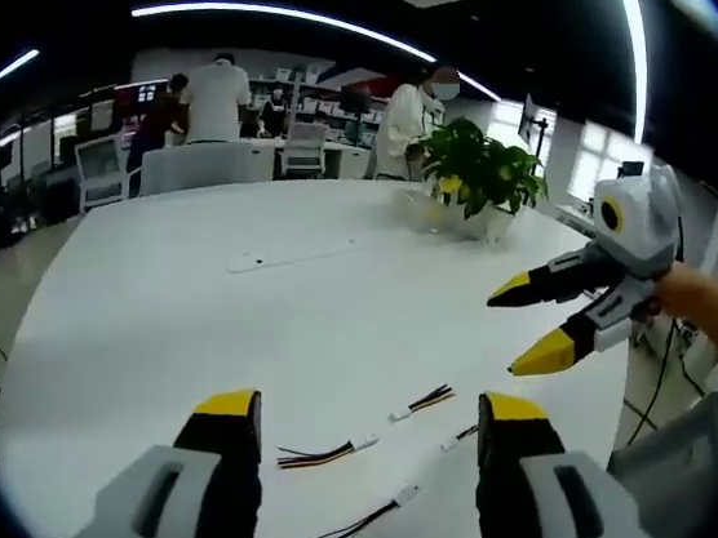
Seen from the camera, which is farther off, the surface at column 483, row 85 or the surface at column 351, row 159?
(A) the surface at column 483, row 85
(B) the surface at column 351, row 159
A
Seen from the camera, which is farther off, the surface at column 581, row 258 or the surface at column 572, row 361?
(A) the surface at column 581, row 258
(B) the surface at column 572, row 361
A
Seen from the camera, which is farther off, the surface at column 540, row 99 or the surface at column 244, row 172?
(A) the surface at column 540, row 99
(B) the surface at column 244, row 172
A
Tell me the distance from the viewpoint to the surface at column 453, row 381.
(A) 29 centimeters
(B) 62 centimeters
A
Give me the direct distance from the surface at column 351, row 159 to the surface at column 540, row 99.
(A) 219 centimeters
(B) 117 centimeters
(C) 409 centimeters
C
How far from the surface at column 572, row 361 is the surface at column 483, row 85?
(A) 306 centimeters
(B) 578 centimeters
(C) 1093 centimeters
B
